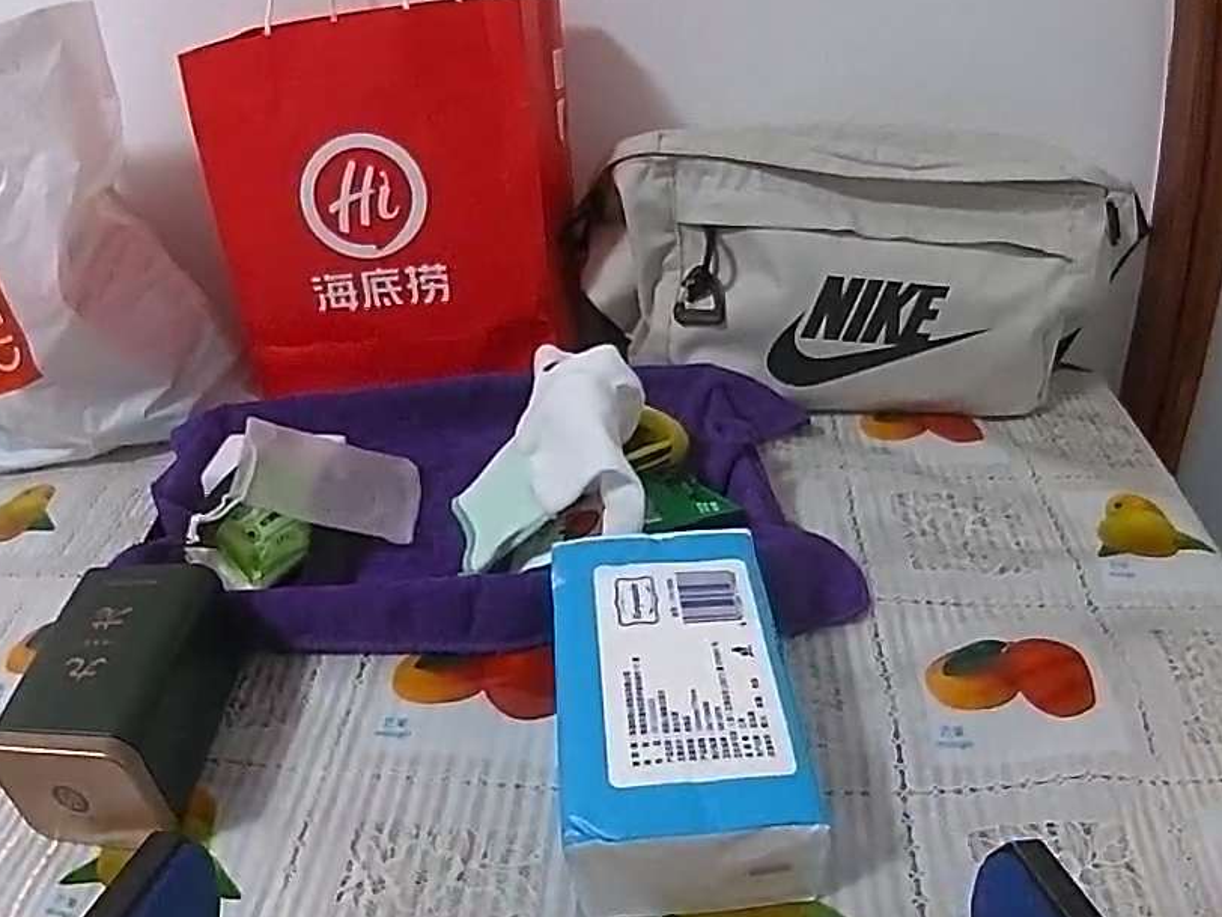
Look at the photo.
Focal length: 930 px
**With y measured upward from the image's bottom edge, is the y of the white pouch located at (63, 335) greater than the y of the blue tissue pack located at (691, 791)?**
yes

**If we want the white pouch located at (63, 335) and the blue tissue pack located at (691, 791) less likely to touch, which way should the white pouch located at (63, 335) be nudged sideways in the picture, left or right?**
left

**If both were equally far from the lens, would the white pouch located at (63, 335) block less of the view behind it than the blue tissue pack located at (691, 791)?**
no

**If both were moved onto an empty tray, which would take up less of its surface, the white pouch located at (63, 335) or the blue tissue pack located at (691, 791)?**
the blue tissue pack

**Suppose someone at the camera is told the blue tissue pack located at (691, 791) is rightward of the white pouch located at (63, 335). Were they told the truth?**
yes

**With a gradient filter shading the upper part of the frame, which of the blue tissue pack located at (691, 791) or the white pouch located at (63, 335) receives heavier shading?**
the white pouch

